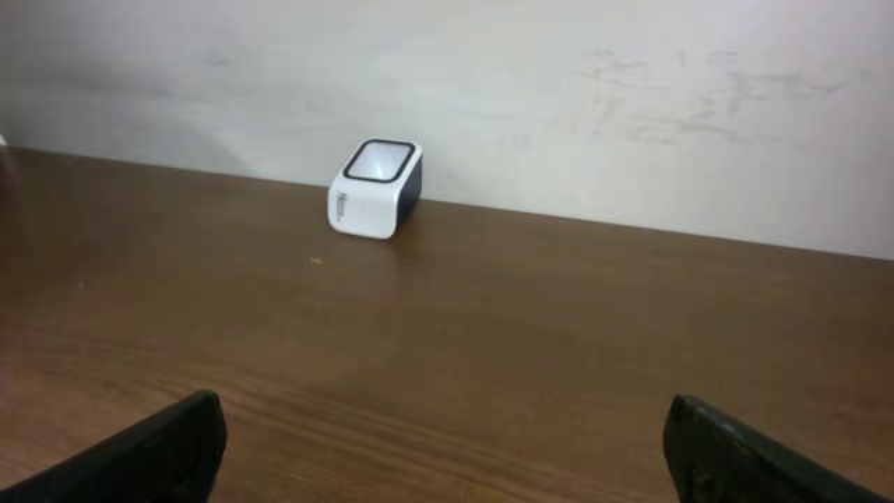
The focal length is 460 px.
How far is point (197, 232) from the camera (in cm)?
55.4
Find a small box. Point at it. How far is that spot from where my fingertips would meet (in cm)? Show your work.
Where the fingertips would meet: at (441, 416), depth ≈ 9.5 cm
Small box: at (377, 186), depth ≈ 53.2 cm
Ahead = object depth - fingertip depth = 53.2 - 9.5 = 43.7 cm
Right of the fingertips ≈ -7.6 cm
Down from the fingertips ≈ -10.9 cm
Distance = √(ahead² + right² + down²) = √(43.7² + (-7.6)² + (-10.9)²) = 45.7 cm
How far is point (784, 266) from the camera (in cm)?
51.0
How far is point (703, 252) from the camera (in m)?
0.536
